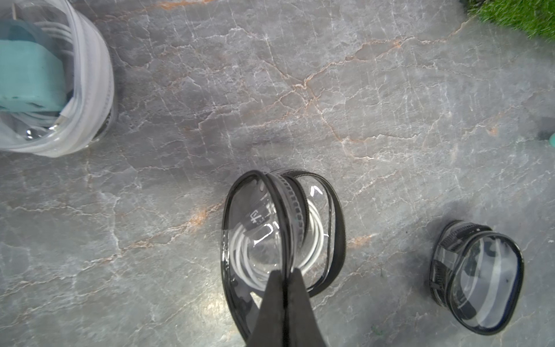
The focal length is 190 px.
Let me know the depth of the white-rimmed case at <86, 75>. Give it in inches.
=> 4.9in.
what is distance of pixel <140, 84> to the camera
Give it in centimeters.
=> 15.8cm.
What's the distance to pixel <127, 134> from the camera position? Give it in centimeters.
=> 15.6cm.
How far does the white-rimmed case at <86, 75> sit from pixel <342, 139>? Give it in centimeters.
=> 20.8cm.
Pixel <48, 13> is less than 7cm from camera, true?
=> No.
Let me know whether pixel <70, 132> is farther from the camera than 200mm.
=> No.
